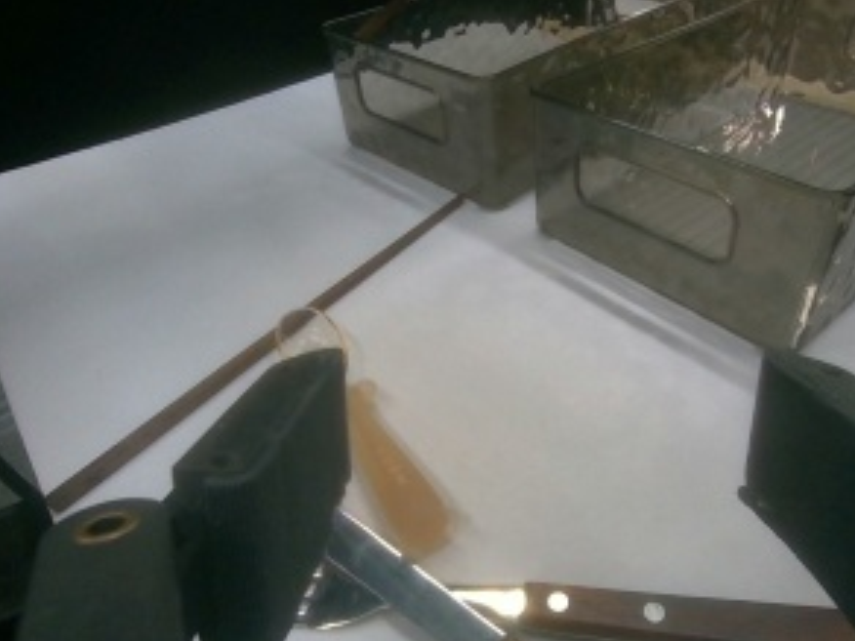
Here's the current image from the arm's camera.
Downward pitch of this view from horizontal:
39 degrees
